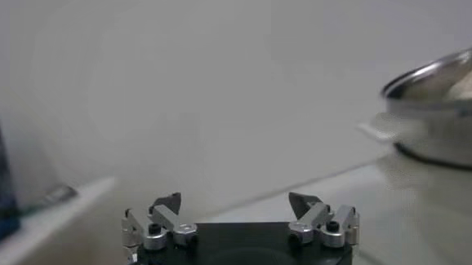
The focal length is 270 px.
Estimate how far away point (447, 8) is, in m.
0.570
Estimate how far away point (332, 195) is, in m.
0.581
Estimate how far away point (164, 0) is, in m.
0.632
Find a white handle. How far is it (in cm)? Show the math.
Pixel: (388, 128)
Opposite edges: (358, 128), (426, 128)
Span in pixels = 426 − 358 = 68 px
True span ≈ 8.1 cm
Distance from the camera = focal length × true span ÷ span in pixels = 270 × 8.1 ÷ 68 = 32.2 cm
